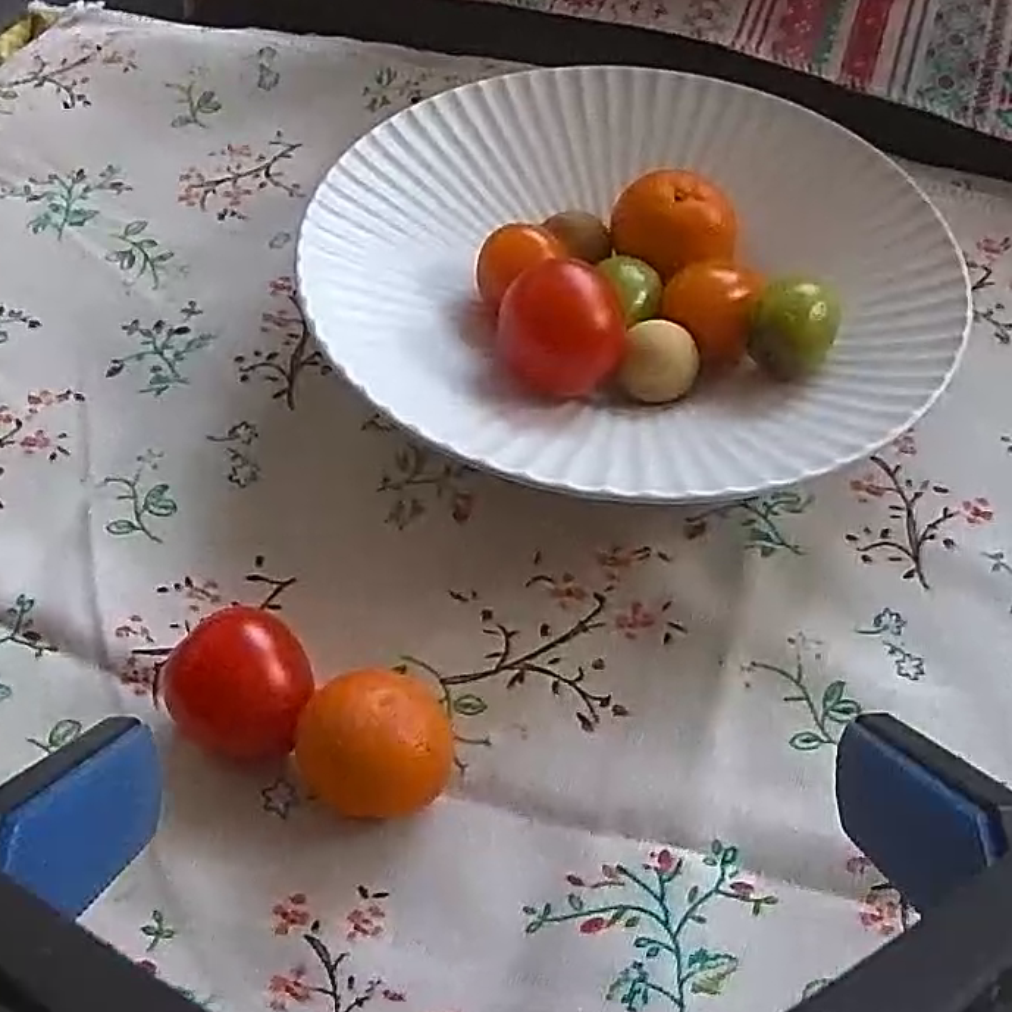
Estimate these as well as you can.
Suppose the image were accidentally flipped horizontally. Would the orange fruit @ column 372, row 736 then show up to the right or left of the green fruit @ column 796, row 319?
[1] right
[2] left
[1]
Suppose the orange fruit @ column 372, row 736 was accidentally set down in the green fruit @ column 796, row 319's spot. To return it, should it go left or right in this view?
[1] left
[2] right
[1]
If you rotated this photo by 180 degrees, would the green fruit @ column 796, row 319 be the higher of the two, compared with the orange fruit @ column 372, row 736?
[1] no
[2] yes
[1]
